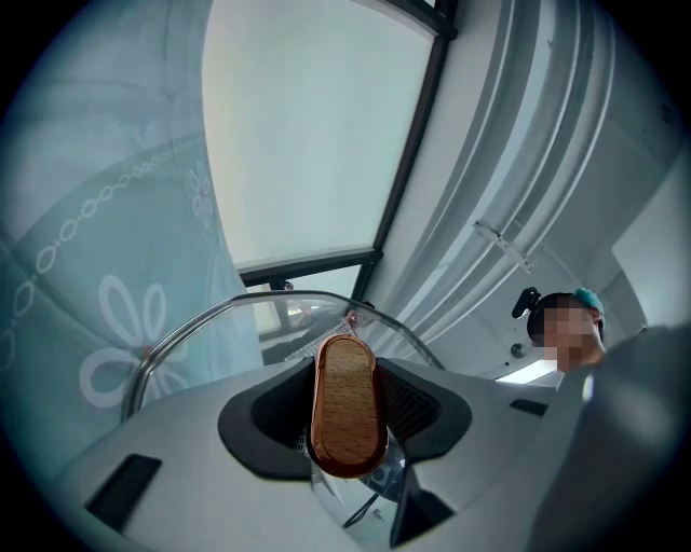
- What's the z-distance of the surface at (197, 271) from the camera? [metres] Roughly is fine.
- About 0.25 m
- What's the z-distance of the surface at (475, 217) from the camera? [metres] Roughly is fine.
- About 0.85 m
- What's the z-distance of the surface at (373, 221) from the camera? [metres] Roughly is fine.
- About 1.23 m
